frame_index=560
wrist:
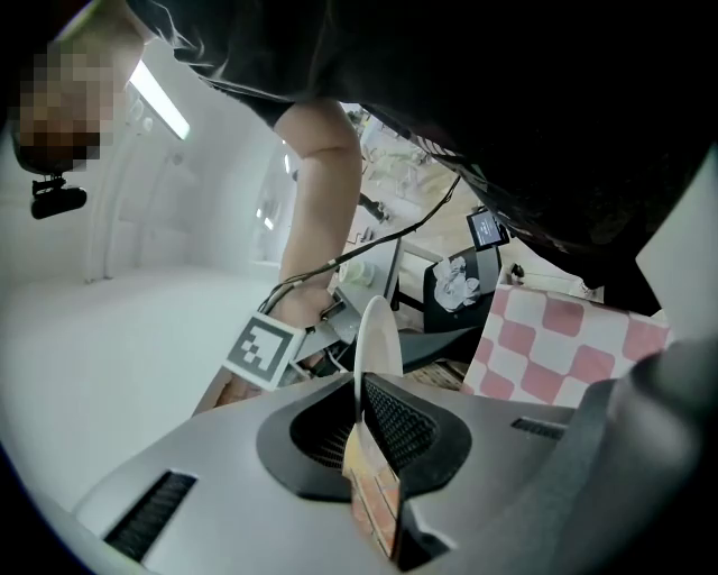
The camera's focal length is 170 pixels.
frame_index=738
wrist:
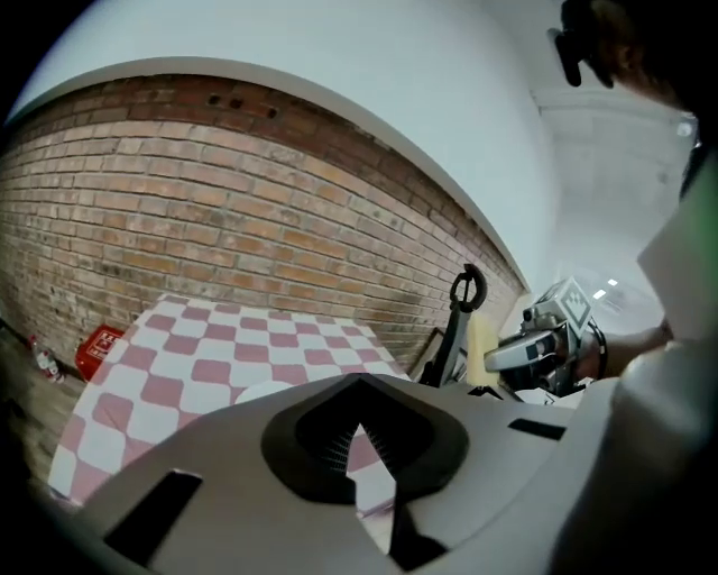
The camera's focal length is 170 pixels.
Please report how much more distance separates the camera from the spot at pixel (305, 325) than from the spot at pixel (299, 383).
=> ~0.23 m
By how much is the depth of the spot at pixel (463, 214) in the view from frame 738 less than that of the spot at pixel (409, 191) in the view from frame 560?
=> 1.34 m
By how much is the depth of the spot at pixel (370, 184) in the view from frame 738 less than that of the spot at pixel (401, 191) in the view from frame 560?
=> 1.64 m
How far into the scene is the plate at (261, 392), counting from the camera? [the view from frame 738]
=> ~0.29 m
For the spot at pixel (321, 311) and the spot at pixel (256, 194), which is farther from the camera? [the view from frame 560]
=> The spot at pixel (256, 194)
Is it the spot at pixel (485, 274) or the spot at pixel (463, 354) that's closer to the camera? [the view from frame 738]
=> The spot at pixel (463, 354)
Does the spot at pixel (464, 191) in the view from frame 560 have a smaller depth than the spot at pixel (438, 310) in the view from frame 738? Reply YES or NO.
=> NO
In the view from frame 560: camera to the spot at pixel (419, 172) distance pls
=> ~1.99 m
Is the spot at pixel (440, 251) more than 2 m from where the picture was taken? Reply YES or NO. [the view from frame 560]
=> NO
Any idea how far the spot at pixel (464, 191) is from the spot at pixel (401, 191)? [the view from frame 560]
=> ~1.02 m
